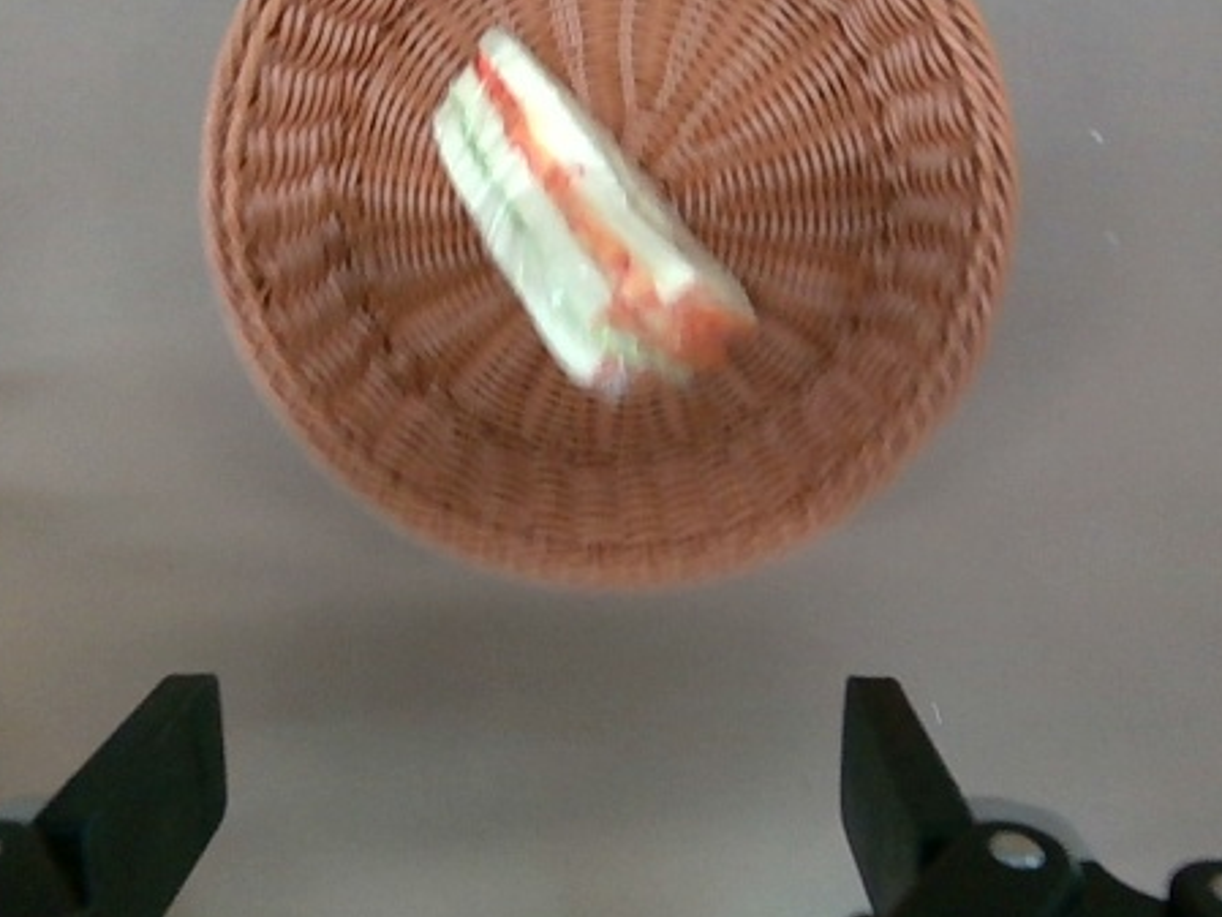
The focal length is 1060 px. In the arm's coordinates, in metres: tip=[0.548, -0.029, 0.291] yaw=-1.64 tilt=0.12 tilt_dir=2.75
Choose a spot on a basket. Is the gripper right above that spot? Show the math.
Basket: at (831, 96)
Where the gripper would land: (595, 384)
Error right in the picture ≈ 0.086 m
Error up in the picture ≈ 0.078 m
Picture right, in the arm's axes = (cos(yaw), sin(yaw)) = (cos(-1.64), sin(-1.64)) = (-0.069, -0.998)
Picture up, in the arm's axes = (-sin(yaw), cos(yaw)) = (0.998, -0.069)
Move = error right × picture right + error up × picture up = 0.086 × (-0.069, -0.998) + 0.078 × (0.998, -0.069) = (0.072, -0.091) m
Target = tip + move = (0.548, -0.029) + (0.072, -0.091) = (0.620, -0.120) m
Distance to move = √(0.072² + (-0.091)²) = 0.116 m
Lined up (within 0.02 m)? 0.116 ≥ 0.02, so no
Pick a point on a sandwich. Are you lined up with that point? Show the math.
Sandwich: at (589, 246)
Where the gripper would land: (595, 384)
Error right in the picture ≈ -0.003 m
Error up in the picture ≈ 0.038 m
Picture right, in the arm's axes = (cos(yaw), sin(yaw)) = (cos(-1.64), sin(-1.64)) = (-0.069, -0.998)
Picture up, in the arm's axes = (-sin(yaw), cos(yaw)) = (0.998, -0.069)
Move = error right × picture right + error up × picture up = -0.003 × (-0.069, -0.998) + 0.038 × (0.998, -0.069) = (0.038, 0.000) m
Target = tip + move = (0.548, -0.029) + (0.038, 0.000) = (0.586, -0.029) m
Distance to move = √(0.038² + 0.000²) = 0.038 m
Lined up (within 0.02 m)? 0.038 ≥ 0.02, so no
